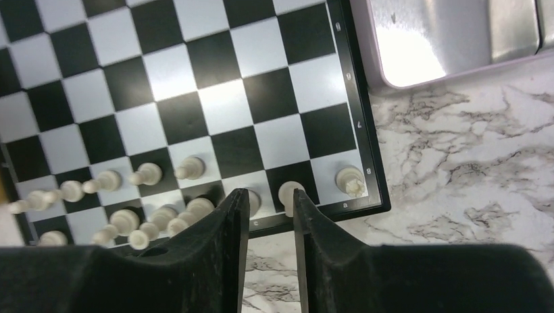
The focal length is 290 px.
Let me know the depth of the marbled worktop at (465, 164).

20.1 cm.

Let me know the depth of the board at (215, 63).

19.4 cm.

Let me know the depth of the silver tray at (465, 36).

18.8 cm.

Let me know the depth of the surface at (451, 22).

18.8 cm.

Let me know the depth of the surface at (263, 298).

23.1 cm.

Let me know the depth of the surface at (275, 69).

19.1 cm.

